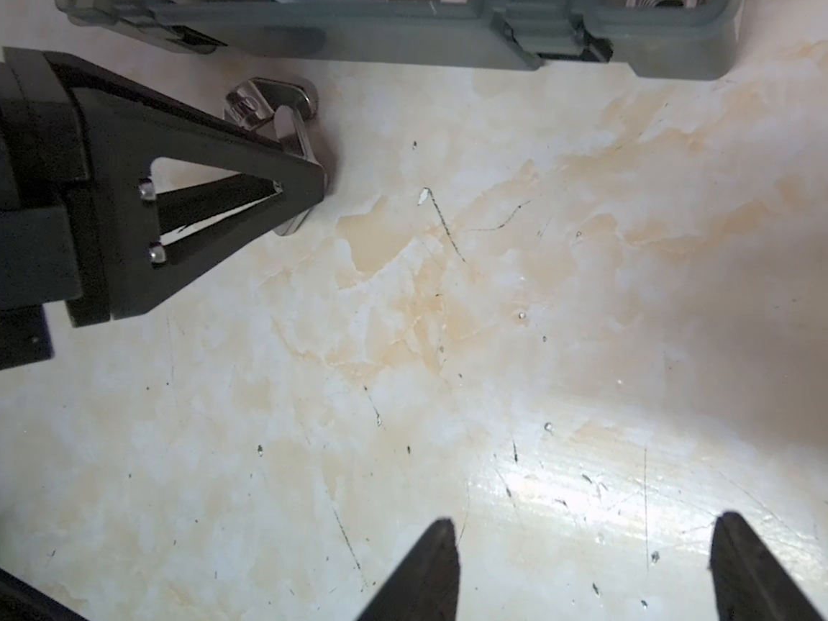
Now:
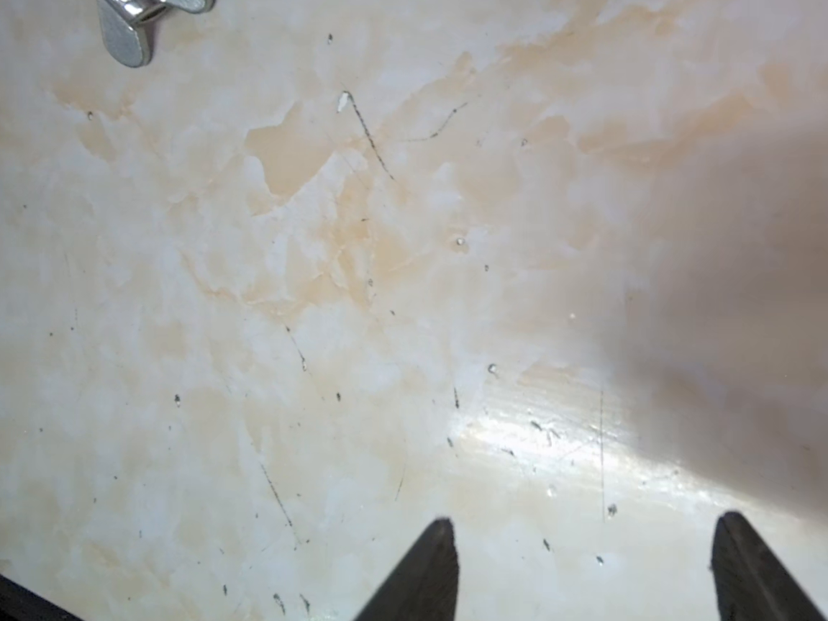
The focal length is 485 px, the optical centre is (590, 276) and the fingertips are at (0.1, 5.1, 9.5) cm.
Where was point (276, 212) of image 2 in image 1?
[360, 286]
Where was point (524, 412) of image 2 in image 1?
[576, 466]
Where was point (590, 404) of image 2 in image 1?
[635, 460]
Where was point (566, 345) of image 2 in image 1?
[614, 407]
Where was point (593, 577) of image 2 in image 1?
[637, 620]
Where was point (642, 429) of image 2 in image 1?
[681, 484]
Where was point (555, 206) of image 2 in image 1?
[604, 288]
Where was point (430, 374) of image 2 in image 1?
[492, 430]
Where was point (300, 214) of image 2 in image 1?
[381, 288]
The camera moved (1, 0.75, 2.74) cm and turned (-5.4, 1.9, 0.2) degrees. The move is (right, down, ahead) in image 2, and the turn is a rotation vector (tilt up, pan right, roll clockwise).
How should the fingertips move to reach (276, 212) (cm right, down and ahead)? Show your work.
Match in image 1: (360, 286)
Lens distortion: small
Without the rotation = (360, 286) rotated by (5.4, -1.9, -0.2) degrees = (339, 241)
Shift in x = 339 − 276 = 63 px
Pixels from centre = 339 − 590 = -251 px
Depth = (focal length × move right − pixels from centre × move ahead) ÷ shift = (485 × 1 − (-251) × 2.74) ÷ 63 = (485 − (-687.74)) ÷ 63 = 1172.74 ÷ 63 = 18.6 cm
Right of the camera ≈ -12.0 cm
Down from the camera ≈ -2.3 cm
Offset = (right, down, depth) − fingertips = (-12.0, -2.3, 18.6) − (0.1, 5.1, 9.5) = (-12.1, -7.4, 9.1) cm
Between the fingers? no
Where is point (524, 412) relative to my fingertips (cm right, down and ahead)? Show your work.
Match in image 1: (576, 466)
Lens distortion: small
Without the rotation = (576, 466) rotated by (5.4, -1.9, -0.2) degrees = (561, 415)
Shift in x = 561 − 524 = 37 px
Pixels from centre = 561 − 590 = -29 px
Depth = (focal length × move right − pixels from centre × move ahead) ÷ shift = (485 × 1 − (-29) × 2.74) ÷ 37 = (485 − (-79.46)) ÷ 37 = 564.46 ÷ 37 = 15.3 cm
Right of the camera ≈ -2.1 cm
Down from the camera ≈ 4.0 cm
Offset = (right, down, depth) − fingertips = (-2.1, 4.0, 15.3) − (0.1, 5.1, 9.5) = (-2.2, -1.1, 5.8) cm
Between the fingers? no
